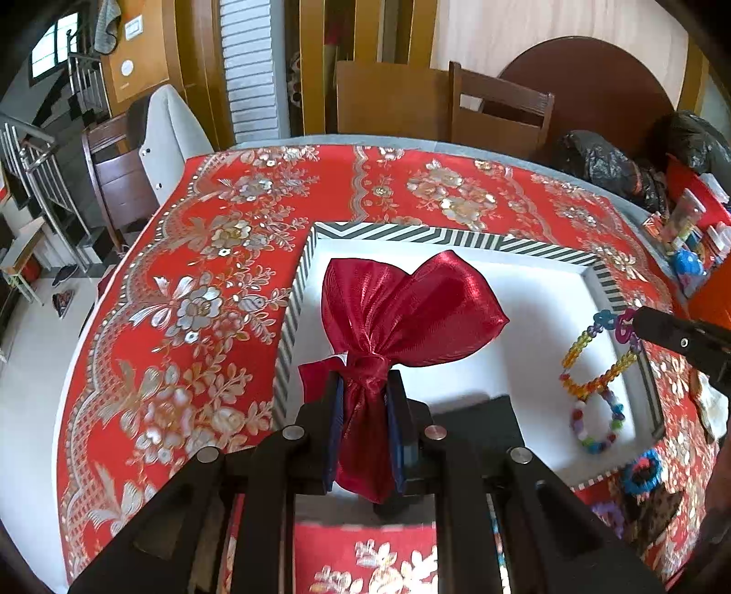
Between the tray near 458,241 and point 241,254, how far is it?
21.8 cm
Of the pouch near 410,310 and point 215,168, which has the smaller depth?
the pouch near 410,310
Find the depth of the tray near 458,241.
25.2 cm
Which of these is closer to the viewer: point 253,395 or point 562,251?
point 253,395
